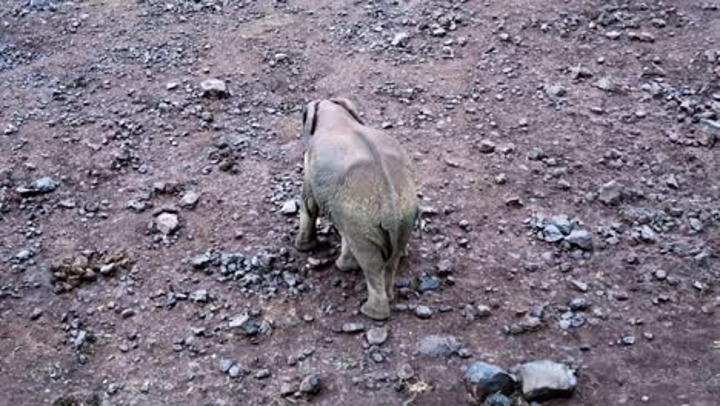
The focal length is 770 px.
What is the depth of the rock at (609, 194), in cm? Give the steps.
Endpoints: (611, 180), (611, 205)
True size ~ 19.4 cm
Size in the image = 205 - 180 = 25 px
Distance = focal length * true size / size in the image = 770 * 19.4 / 25 = 597.5 cm
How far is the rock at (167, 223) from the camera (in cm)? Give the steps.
Endpoints: (154, 222), (179, 222)
True size ~ 18.8 cm
Size in the image = 179 - 154 = 25 px
Distance = focal length * true size / size in the image = 770 * 18.8 / 25 = 579.0 cm
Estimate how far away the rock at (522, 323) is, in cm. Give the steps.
Endpoints: (503, 329), (542, 319)
True size ~ 25.1 cm
Size in the image = sqrt((542 - 503)**2 + (329 - 319)**2) = 40 px
Distance = focal length * true size / size in the image = 770 * 25.1 / 40 = 483.2 cm
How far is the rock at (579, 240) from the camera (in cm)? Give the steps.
Endpoints: (564, 238), (593, 246)
True size ~ 21.2 cm
Size in the image = sqrt((593 - 564)**2 + (246 - 238)**2) = 30 px
Distance = focal length * true size / size in the image = 770 * 21.2 / 30 = 544.1 cm
